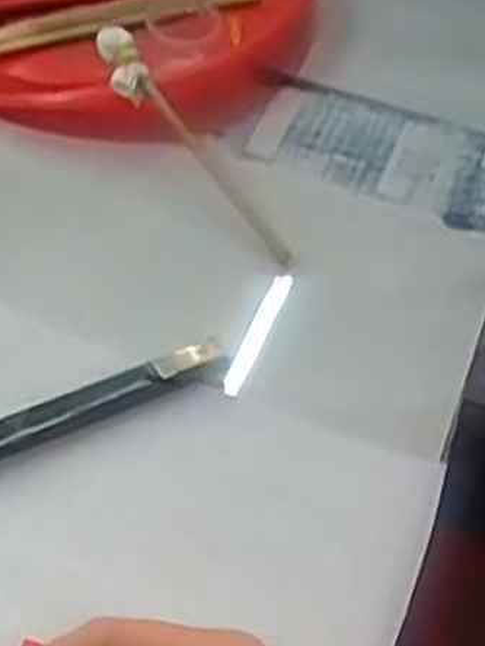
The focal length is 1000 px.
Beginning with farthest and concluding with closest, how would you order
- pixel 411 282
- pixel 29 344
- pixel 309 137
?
pixel 309 137 → pixel 411 282 → pixel 29 344

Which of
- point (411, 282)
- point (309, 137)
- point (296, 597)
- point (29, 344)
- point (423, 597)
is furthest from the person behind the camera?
point (423, 597)

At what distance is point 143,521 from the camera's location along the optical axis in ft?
1.23

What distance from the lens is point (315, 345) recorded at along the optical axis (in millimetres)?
454

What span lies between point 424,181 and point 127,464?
240 mm

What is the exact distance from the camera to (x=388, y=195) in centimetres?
52.5

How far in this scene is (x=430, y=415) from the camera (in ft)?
1.42

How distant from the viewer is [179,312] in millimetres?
469

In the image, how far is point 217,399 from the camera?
419 mm

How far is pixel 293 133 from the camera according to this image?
21.80 inches

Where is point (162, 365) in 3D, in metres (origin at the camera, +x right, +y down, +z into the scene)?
(-0.034, 0.018, 0.421)

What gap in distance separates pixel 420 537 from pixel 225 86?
0.29 meters

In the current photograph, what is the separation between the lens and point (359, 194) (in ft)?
1.71

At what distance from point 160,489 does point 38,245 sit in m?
0.16

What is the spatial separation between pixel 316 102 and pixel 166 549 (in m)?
0.29

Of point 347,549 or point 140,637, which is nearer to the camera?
point 140,637

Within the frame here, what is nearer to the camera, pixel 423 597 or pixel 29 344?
pixel 29 344

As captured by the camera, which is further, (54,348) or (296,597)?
(54,348)

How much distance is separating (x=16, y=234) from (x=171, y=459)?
15.6cm

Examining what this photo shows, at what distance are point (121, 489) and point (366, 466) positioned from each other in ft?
0.33

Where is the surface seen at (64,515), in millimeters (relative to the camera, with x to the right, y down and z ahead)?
(-67, 73, 371)

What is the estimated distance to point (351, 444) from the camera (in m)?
0.42

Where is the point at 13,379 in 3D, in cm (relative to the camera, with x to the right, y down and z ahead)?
(-9.5, 2.3, 41.3)
